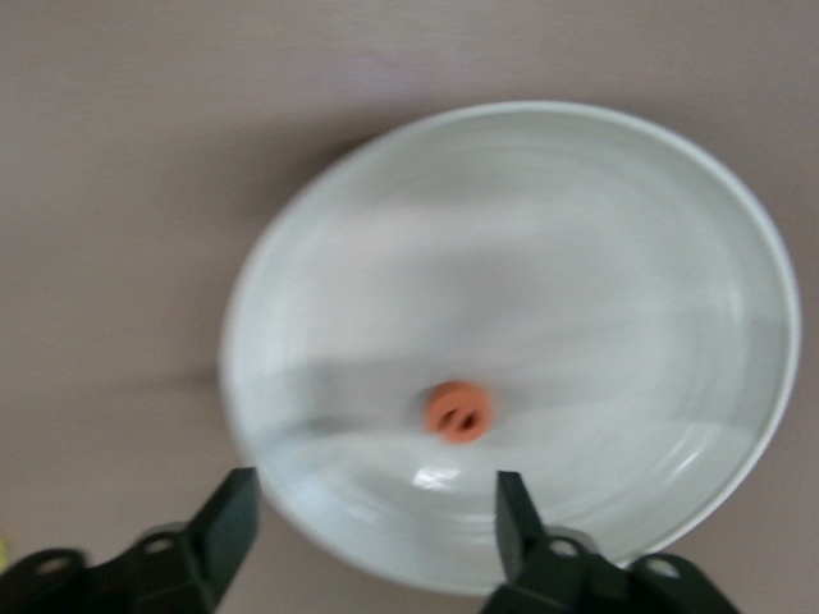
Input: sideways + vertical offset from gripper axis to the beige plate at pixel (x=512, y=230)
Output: 4.6 centimeters right, then 8.5 centimeters up
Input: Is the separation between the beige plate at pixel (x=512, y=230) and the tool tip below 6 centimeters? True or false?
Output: False
